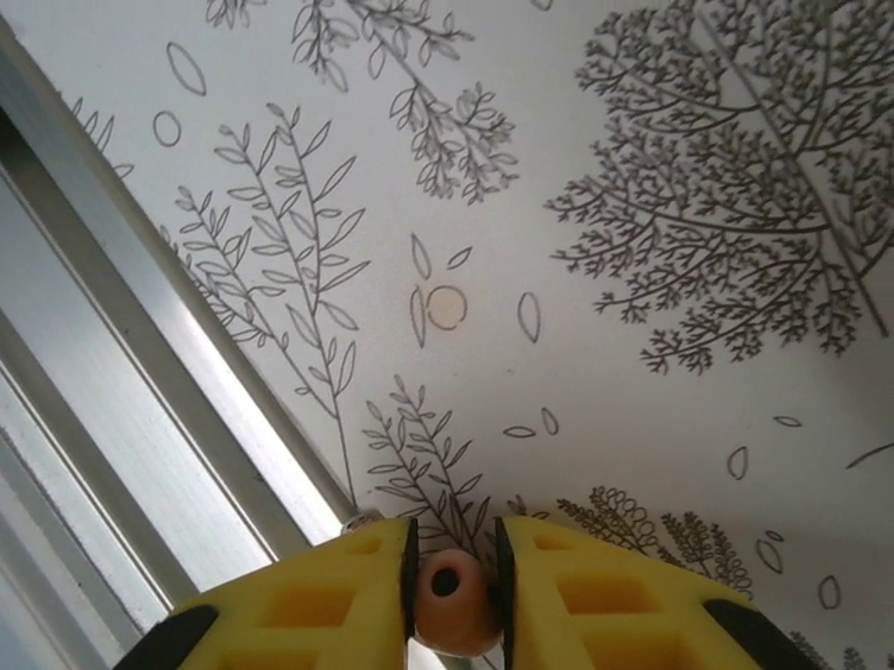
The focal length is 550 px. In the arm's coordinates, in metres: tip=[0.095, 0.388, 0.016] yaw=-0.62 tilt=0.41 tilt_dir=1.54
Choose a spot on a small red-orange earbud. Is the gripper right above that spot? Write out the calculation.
Small red-orange earbud: pixel (453, 609)
Where the gripper would land: (457, 542)
Gap right in the image: about 0.002 m
Gap up in the image: about -0.006 m
Image right, in the arm's axes = (cos(yaw), sin(yaw)) = (cos(-0.62), sin(-0.62)) = (0.814, -0.581)
Image up, in the arm's axes = (-sin(yaw), cos(yaw)) = (0.581, 0.814)
Move = gap right * image right + gap up * image up = 0.002 * (0.814, -0.581) + (-0.006) * (0.581, 0.814) = (-0.002, -0.006) m
Goal = tip + move = (0.095, 0.388) + (-0.002, -0.006) = (0.093, 0.382) m
Distance to move = sqrt((-0.002)^2 + (-0.006)^2) = 0.006 m
Lined up (within 0.02 m)? 0.006 < 0.02, so yes
